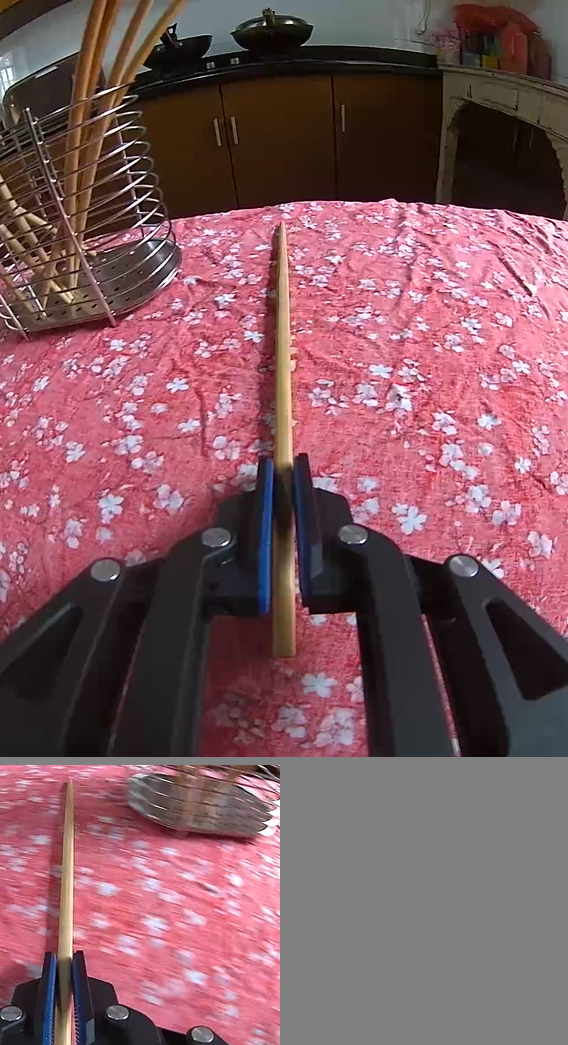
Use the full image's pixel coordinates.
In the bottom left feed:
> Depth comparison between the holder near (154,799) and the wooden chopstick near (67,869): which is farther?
The holder is further.
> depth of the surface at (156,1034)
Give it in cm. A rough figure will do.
Maybe 7 centimetres.
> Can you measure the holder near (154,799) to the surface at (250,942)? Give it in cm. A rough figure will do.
Somewhere around 13 centimetres.
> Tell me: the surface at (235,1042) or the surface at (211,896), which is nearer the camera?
The surface at (235,1042) is closer.
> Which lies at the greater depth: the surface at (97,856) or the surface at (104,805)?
the surface at (104,805)
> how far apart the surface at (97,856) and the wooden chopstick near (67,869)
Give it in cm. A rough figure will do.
It's about 3 centimetres.
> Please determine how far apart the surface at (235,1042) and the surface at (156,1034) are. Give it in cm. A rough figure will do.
About 7 centimetres, straight-line.
